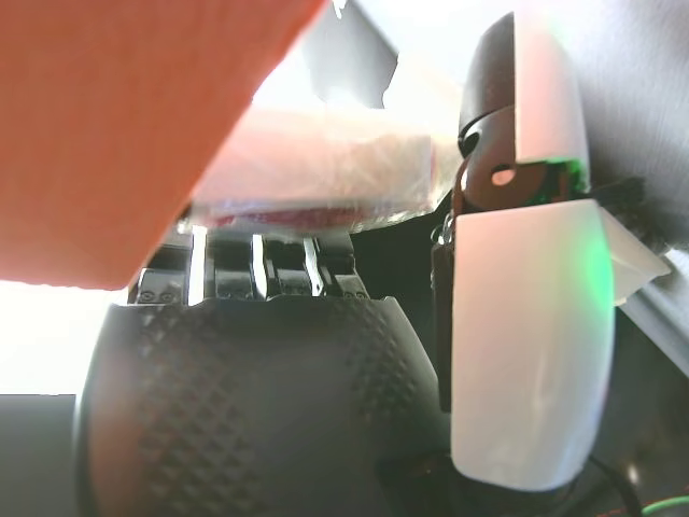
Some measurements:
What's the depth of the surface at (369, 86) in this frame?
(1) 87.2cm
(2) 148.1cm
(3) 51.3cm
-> 3
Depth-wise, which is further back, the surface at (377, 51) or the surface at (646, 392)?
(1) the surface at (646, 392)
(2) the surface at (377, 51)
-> 1
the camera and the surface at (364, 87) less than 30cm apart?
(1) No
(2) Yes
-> 1
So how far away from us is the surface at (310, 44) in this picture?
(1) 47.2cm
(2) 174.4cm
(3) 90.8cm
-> 1
